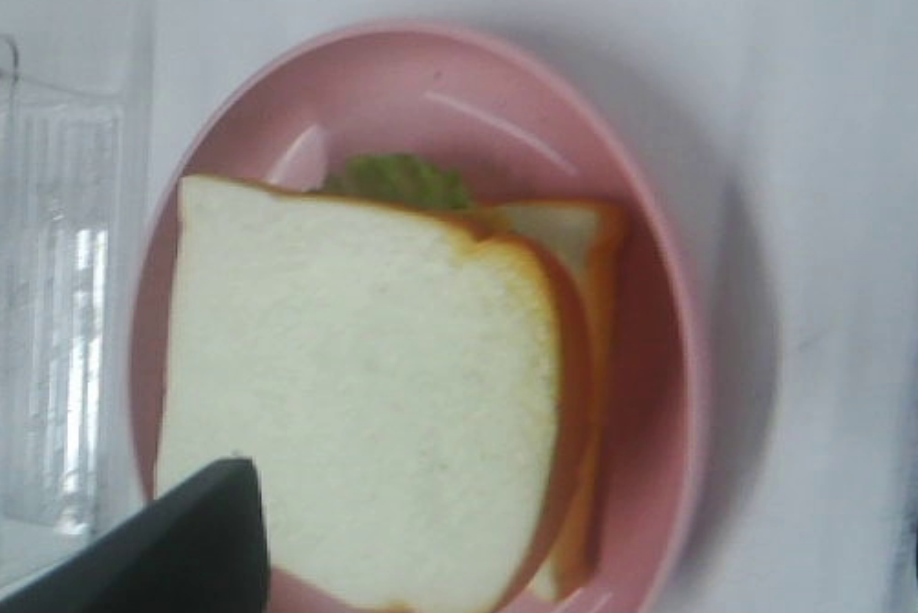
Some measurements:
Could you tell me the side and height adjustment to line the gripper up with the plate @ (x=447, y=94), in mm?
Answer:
36 millimetres to the left; 25 millimetres up.
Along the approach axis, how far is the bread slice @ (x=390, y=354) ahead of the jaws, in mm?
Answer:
114 millimetres.
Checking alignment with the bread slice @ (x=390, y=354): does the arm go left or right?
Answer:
Left.
